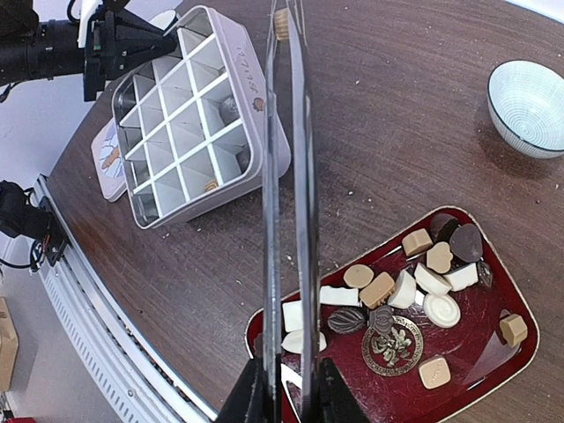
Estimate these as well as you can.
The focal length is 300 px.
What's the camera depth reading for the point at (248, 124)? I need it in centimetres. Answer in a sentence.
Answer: The point at (248, 124) is at a depth of 22.2 cm.
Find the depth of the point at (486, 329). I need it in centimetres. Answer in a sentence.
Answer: From where the picture was taken, the point at (486, 329) is about 20.8 cm away.
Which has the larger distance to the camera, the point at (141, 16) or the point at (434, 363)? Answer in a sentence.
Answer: In terms of distance to the camera, between the point at (141, 16) and the point at (434, 363) the larger belongs to the point at (141, 16).
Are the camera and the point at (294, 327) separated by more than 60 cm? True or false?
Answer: false
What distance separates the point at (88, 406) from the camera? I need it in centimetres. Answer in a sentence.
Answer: The scene depth at the point at (88, 406) is 31.2 cm.
